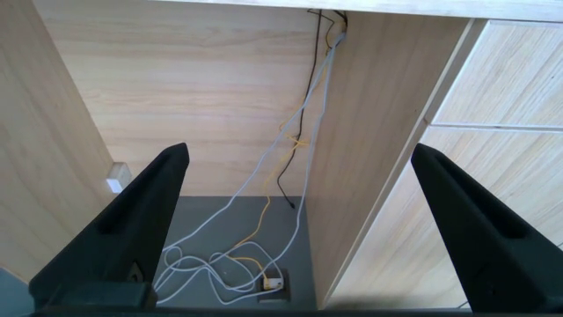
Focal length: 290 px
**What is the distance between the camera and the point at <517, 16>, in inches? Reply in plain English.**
Roughly 9.8 in.

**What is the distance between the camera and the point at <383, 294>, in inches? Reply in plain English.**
Roughly 29.4 in.

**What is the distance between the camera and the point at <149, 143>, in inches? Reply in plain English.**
Roughly 37.6 in.

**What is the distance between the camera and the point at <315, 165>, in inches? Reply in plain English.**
Roughly 37.9 in.

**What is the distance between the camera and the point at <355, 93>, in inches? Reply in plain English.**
Roughly 23.3 in.

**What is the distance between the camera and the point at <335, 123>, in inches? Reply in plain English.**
Roughly 28.7 in.

